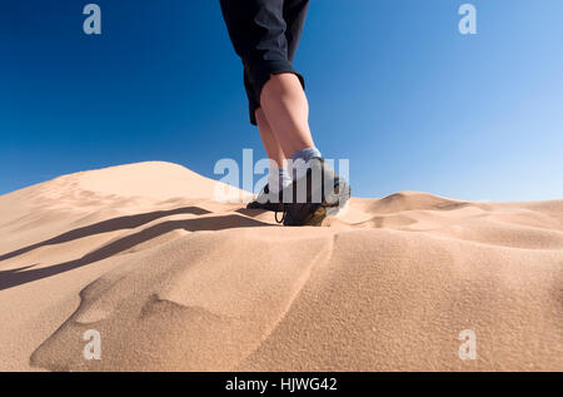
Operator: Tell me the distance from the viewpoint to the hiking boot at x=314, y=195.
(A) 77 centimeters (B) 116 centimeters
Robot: A
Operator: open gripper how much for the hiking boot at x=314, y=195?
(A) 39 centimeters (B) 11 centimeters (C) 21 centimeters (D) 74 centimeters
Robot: B
